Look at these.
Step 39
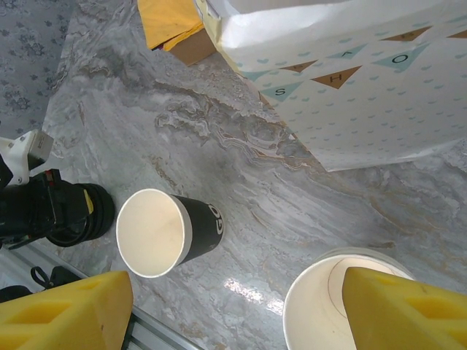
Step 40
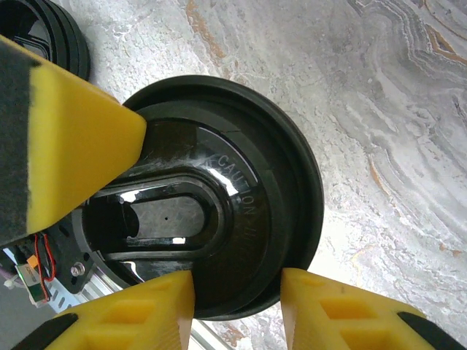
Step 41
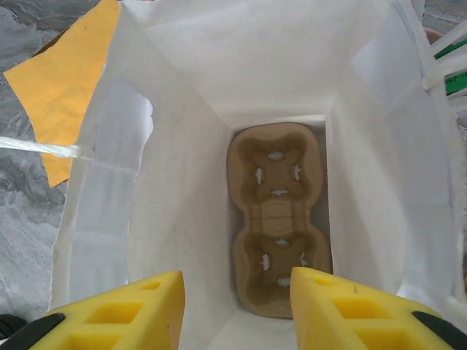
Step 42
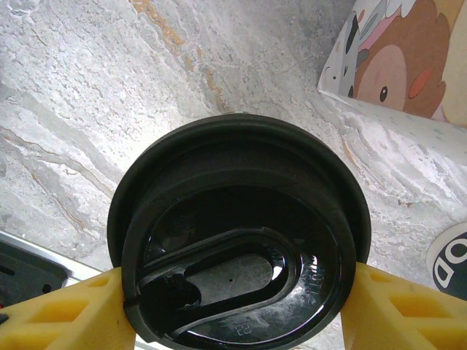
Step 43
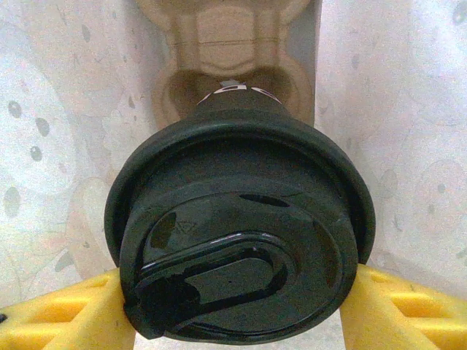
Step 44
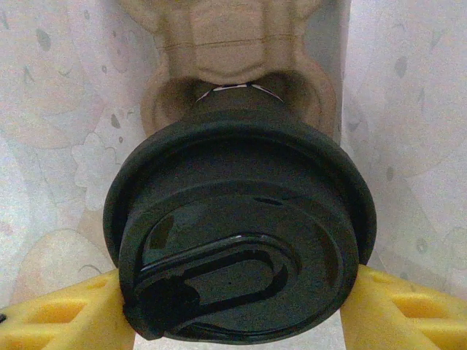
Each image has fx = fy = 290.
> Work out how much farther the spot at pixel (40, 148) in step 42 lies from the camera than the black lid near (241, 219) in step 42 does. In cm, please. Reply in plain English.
By about 12.1 cm.
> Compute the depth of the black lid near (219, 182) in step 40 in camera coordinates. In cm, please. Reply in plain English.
The camera is 8.9 cm from the black lid near (219, 182) in step 40.
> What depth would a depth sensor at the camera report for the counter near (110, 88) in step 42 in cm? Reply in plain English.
The counter near (110, 88) in step 42 sits about 18.3 cm away.
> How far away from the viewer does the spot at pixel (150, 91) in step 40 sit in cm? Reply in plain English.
About 10.1 cm from the camera.
